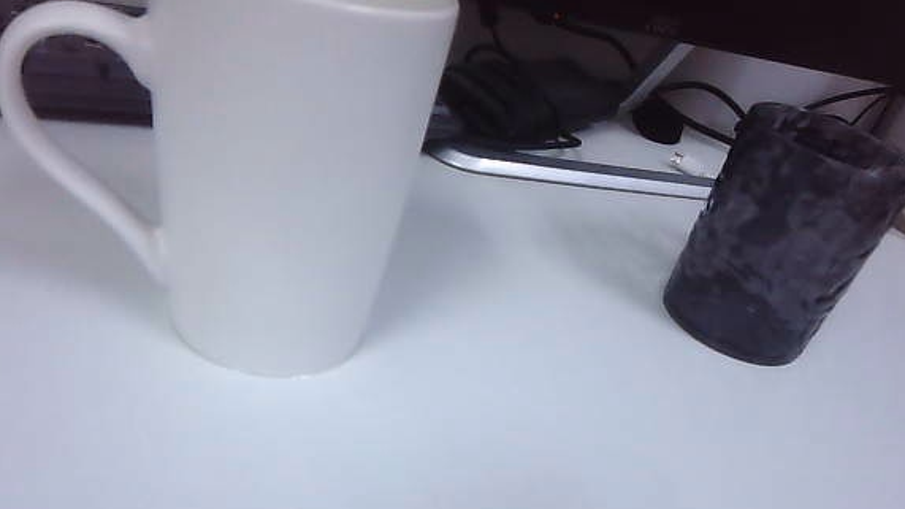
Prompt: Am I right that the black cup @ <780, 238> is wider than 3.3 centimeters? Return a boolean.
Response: true

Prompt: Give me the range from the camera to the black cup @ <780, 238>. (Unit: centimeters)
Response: 30.4 centimeters

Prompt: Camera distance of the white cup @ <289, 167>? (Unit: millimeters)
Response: 197 millimeters

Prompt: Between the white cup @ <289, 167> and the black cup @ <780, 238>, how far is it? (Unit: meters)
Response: 0.210 meters

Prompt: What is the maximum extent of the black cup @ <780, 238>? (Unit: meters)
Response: 0.116 meters

